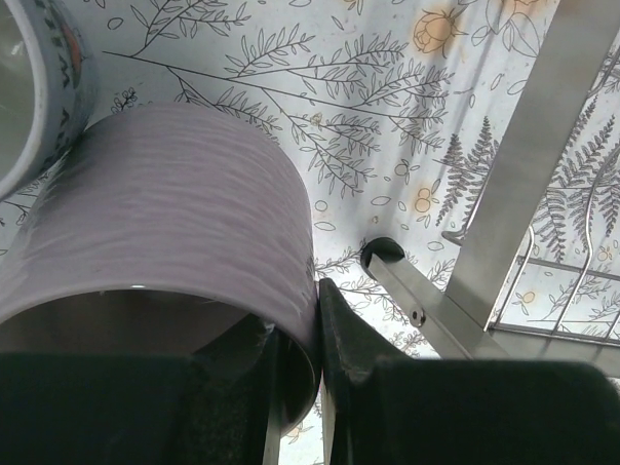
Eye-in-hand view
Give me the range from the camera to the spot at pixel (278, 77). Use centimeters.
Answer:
17.6 cm
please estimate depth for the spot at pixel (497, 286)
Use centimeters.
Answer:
14.4 cm
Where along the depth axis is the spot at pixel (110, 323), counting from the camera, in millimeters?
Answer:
141 mm
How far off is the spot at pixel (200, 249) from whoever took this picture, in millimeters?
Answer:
89 mm
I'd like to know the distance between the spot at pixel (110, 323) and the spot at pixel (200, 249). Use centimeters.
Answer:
7.6 cm
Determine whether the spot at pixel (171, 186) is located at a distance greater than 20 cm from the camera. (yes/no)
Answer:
no
